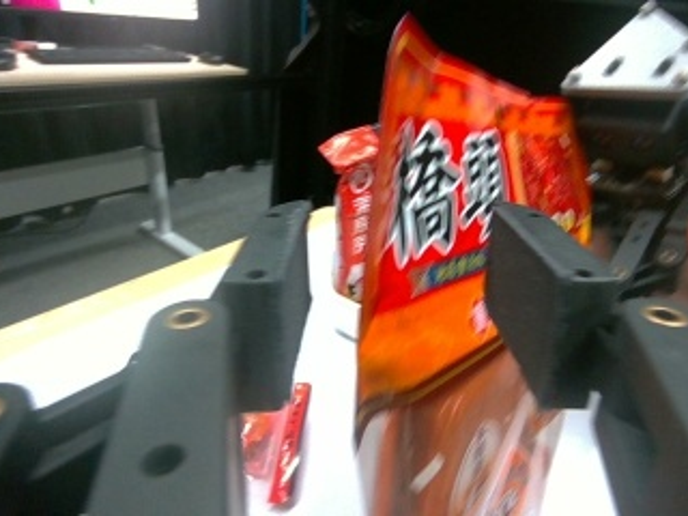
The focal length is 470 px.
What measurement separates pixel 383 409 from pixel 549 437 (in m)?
0.12

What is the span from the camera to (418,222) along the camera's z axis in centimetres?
12.4

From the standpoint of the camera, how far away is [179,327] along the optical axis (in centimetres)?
7.3

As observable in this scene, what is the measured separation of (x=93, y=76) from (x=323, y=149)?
1093 mm

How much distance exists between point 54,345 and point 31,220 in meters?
1.90

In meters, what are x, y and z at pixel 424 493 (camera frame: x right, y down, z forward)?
(0.023, 0.066, 0.130)

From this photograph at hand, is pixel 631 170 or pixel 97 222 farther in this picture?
pixel 97 222

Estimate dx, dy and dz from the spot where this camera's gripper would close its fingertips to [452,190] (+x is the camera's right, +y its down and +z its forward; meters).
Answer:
(0.020, -0.015, 0.026)

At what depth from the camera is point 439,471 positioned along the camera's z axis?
0.14 meters

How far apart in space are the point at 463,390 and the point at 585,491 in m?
0.28

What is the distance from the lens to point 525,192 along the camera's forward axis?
16.6 cm

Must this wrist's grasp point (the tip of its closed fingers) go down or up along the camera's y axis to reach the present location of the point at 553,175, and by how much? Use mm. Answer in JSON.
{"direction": "up", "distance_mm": 29}

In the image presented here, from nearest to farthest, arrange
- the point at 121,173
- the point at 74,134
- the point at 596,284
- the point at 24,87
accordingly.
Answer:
the point at 596,284 → the point at 24,87 → the point at 121,173 → the point at 74,134

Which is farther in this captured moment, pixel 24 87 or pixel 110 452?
pixel 24 87

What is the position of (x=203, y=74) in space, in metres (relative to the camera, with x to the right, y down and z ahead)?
(-0.406, -0.534, 1.380)

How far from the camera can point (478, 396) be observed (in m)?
0.15

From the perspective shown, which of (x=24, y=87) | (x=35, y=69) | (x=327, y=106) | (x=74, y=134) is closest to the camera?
(x=24, y=87)

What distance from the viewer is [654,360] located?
0.193 ft

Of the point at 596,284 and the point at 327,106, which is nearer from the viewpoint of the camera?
the point at 596,284

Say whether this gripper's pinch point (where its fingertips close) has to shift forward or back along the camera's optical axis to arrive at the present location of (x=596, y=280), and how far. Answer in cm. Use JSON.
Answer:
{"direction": "back", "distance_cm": 3.3}

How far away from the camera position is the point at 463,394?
0.14 meters

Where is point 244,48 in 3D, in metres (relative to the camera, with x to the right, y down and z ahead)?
(-0.511, -1.082, 2.437)

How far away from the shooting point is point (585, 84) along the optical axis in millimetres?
219

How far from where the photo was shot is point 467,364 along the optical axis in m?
0.14

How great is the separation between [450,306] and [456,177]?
38 millimetres

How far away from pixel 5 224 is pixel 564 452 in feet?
7.34

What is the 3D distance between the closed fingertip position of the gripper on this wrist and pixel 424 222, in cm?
2.2
